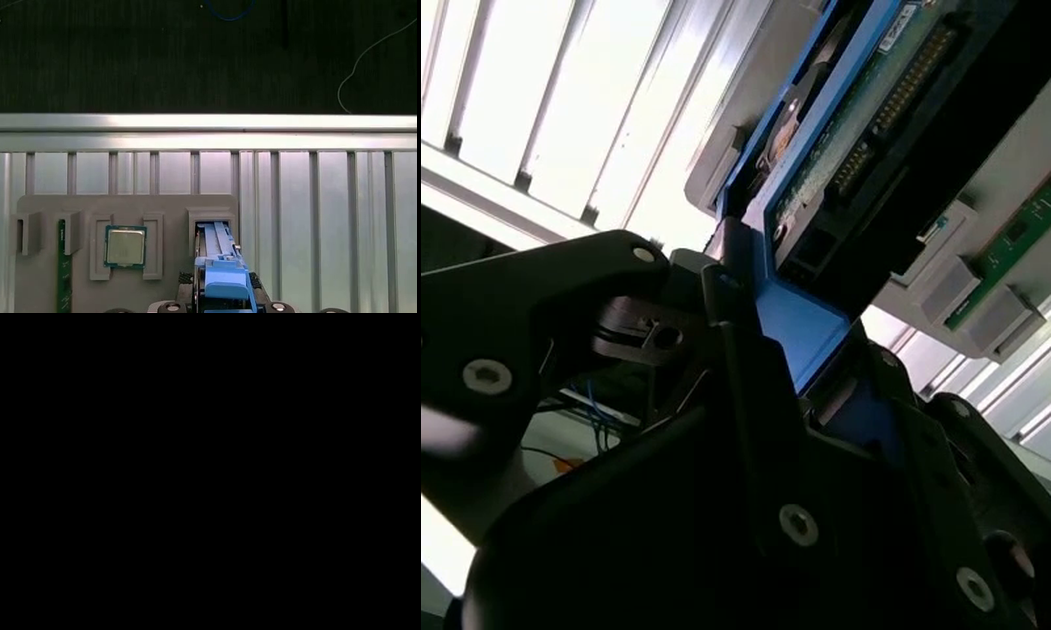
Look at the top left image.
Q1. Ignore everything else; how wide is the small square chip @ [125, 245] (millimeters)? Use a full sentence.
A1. The breadth of the small square chip @ [125, 245] is about 36 millimeters.

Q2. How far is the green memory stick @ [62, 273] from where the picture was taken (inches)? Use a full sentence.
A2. From the lens, the green memory stick @ [62, 273] is about 10.1 inches away.

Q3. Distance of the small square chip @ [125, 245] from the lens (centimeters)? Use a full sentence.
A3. Relative to the camera, the small square chip @ [125, 245] sits at a depth of 26.5 centimeters.

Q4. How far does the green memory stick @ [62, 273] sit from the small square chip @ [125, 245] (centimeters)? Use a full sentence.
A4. Measured in 3D, the distance from the small square chip @ [125, 245] to the green memory stick @ [62, 273] is 5.8 centimeters.

